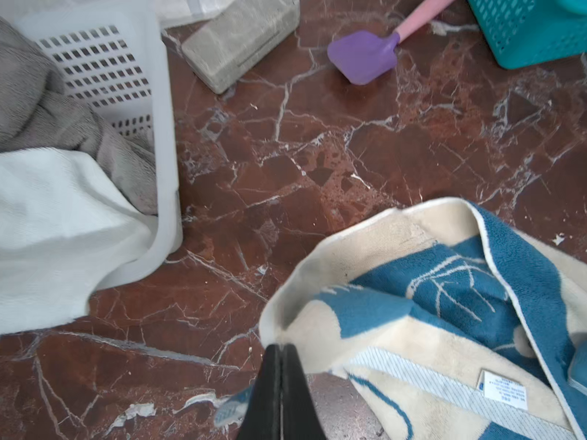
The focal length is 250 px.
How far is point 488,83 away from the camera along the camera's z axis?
1.093 ft

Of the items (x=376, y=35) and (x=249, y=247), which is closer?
(x=249, y=247)

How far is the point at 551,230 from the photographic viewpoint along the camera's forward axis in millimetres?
289

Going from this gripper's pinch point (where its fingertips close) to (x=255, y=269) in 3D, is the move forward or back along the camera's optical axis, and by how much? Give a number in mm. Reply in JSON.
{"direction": "forward", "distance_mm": 188}

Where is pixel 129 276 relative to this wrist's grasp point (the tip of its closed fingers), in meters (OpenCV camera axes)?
(-0.118, -0.011, 0.085)

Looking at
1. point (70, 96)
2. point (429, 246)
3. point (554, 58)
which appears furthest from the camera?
point (554, 58)

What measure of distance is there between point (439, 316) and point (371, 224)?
10.9 centimetres

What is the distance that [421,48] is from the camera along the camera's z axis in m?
0.347

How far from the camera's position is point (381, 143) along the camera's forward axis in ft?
1.038

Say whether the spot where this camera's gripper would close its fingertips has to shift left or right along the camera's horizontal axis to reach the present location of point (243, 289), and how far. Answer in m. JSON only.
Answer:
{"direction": "left", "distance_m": 0.052}

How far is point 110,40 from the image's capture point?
256 millimetres

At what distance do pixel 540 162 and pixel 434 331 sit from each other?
239mm

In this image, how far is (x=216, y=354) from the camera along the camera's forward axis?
0.862 feet

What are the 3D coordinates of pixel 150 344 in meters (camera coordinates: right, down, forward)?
(-0.158, 0.129, 0.265)

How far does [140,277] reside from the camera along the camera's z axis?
0.180 meters

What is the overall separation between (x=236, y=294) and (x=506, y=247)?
0.928ft

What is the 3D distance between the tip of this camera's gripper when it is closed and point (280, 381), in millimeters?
20

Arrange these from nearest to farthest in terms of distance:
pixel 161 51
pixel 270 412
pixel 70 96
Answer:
pixel 270 412 < pixel 161 51 < pixel 70 96

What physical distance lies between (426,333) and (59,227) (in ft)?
1.180

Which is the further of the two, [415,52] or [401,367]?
[415,52]

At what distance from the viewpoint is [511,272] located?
25.7 centimetres

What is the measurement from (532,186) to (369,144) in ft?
0.624

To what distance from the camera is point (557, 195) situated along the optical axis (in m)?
0.298

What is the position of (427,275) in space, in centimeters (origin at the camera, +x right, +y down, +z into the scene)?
(13.9, 5.4, 26.5)

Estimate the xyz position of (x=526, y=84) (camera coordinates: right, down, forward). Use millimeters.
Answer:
(300, -163, 332)

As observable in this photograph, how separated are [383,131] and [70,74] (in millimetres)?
379

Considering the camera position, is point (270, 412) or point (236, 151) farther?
point (236, 151)
